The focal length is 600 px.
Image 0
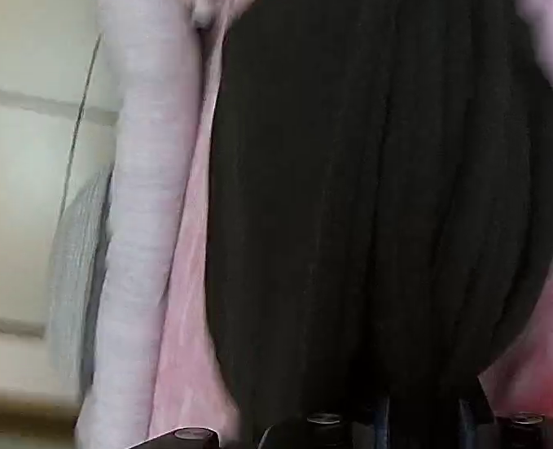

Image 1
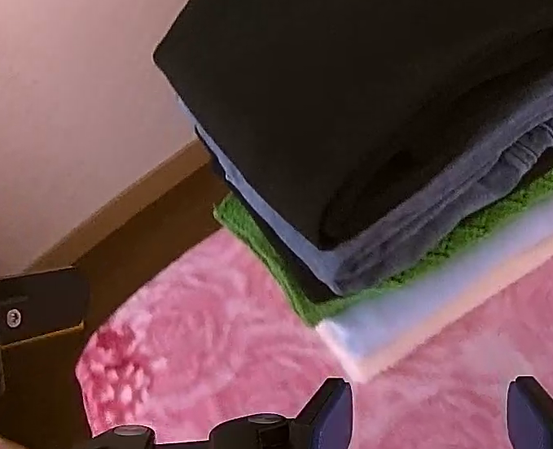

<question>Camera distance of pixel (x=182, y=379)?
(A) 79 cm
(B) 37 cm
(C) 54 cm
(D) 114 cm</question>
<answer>(C) 54 cm</answer>
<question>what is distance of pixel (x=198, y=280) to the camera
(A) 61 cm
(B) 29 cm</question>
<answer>(A) 61 cm</answer>
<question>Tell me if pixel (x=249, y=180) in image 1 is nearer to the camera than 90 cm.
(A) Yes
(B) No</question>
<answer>(A) Yes</answer>
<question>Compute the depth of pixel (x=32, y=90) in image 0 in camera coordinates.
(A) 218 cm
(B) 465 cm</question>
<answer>(A) 218 cm</answer>
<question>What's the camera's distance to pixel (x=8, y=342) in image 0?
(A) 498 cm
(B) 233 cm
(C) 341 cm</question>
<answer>(B) 233 cm</answer>
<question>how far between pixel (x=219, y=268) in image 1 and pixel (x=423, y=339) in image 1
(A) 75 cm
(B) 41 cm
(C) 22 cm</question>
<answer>(C) 22 cm</answer>
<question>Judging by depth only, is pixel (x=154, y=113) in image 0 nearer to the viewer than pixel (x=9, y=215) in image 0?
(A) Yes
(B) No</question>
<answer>(A) Yes</answer>
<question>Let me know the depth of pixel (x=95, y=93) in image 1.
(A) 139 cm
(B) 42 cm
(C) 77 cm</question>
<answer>(A) 139 cm</answer>
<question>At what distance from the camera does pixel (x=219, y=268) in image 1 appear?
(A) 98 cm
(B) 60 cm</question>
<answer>(B) 60 cm</answer>
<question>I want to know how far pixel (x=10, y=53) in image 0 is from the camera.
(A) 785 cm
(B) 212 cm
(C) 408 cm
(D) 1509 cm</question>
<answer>(B) 212 cm</answer>
